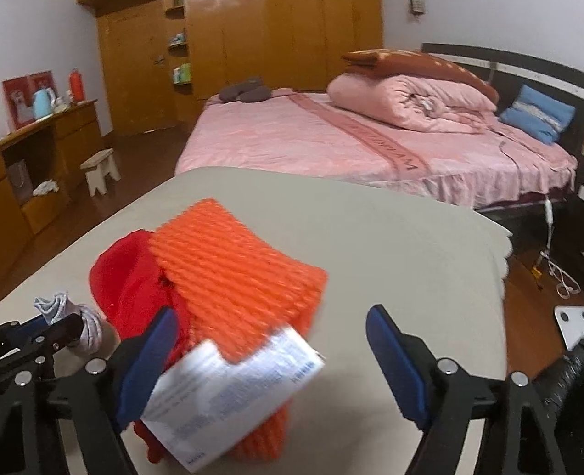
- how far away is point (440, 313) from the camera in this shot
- 23.6 centimetres.
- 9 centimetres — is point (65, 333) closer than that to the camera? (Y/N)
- N.
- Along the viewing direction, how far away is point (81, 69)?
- 214.8 centimetres.
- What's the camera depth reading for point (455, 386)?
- 6.3 centimetres.
